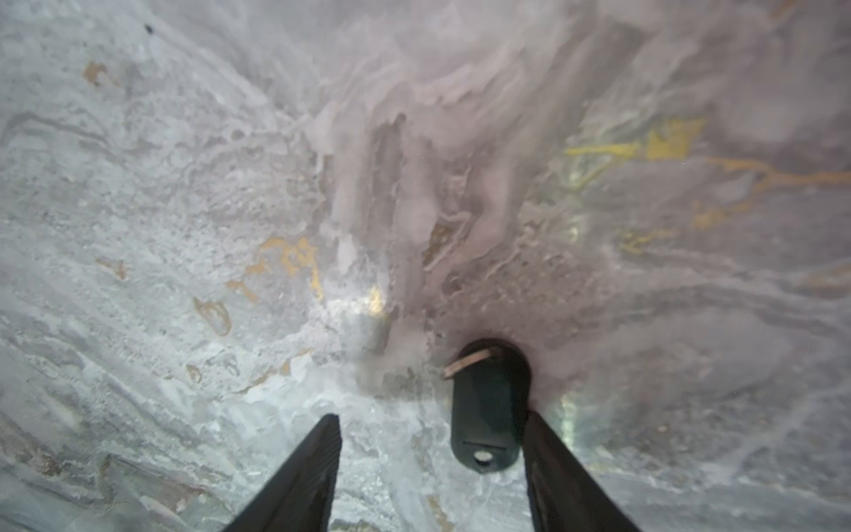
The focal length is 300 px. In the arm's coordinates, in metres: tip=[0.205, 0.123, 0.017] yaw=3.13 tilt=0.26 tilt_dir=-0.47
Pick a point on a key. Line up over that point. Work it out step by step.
Key: at (488, 415)
Where the gripper would land: (430, 407)
Offset right in the image ≈ 0.020 m
Offset up in the image ≈ 0.006 m (measured parallel to the ground, though from here the point appears below the landing spot)
Image right, in the arm's axes = (cos(yaw), sin(yaw)) = (cos(3.13), sin(3.13)) = (-1.000, 0.012)
Image up, in the arm's axes = (-sin(yaw), cos(yaw)) = (-0.012, -1.000)
Move = offset right · image right + offset up · image up = 0.020 · (-1.000, 0.012) + 0.006 · (-0.012, -1.000) = (-0.020, -0.006) m
New position = tip + move = (0.205, 0.123) + (-0.020, -0.006) = (0.185, 0.117) m
Length of the move = √((-0.020)² + (-0.006)²) = 0.021 m
Already lined up (within 0.02 m)? 0.021 ≥ 0.02, so no
